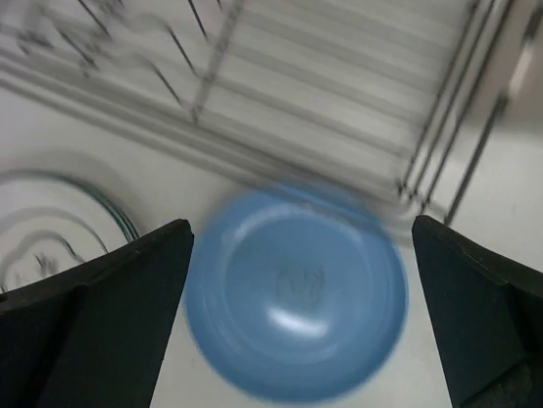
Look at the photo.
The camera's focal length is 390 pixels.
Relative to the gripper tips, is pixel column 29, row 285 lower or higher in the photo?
lower

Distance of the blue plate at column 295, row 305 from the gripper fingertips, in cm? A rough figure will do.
about 23 cm

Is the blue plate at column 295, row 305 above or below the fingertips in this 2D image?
below

